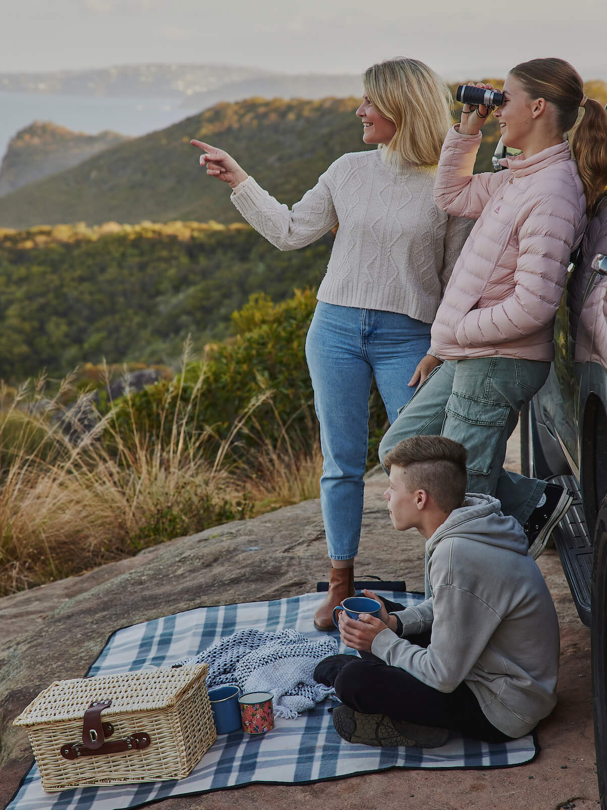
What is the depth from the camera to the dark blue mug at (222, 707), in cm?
293.2
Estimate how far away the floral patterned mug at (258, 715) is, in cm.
289.5
